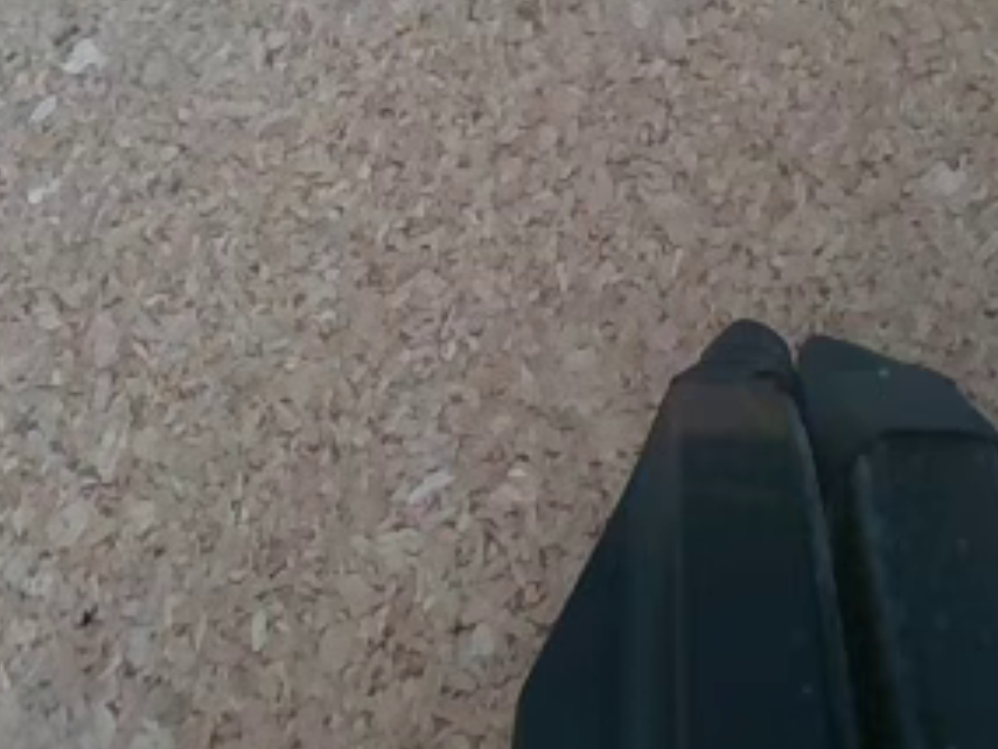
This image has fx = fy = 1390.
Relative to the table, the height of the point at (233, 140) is 0.000 m.
